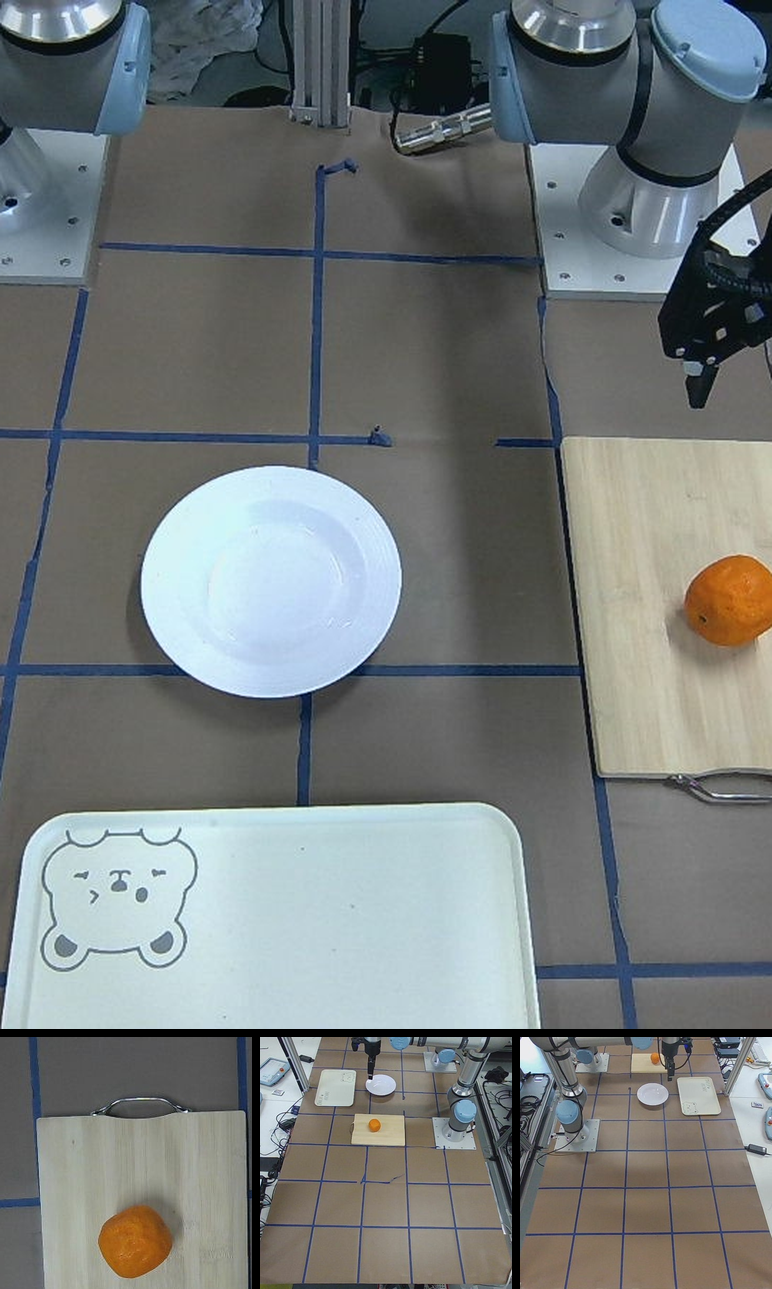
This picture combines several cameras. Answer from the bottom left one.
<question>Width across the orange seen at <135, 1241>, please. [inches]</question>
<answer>Approx. 2.9 in</answer>
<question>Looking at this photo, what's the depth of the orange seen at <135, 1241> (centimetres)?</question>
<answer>Approx. 42.3 cm</answer>
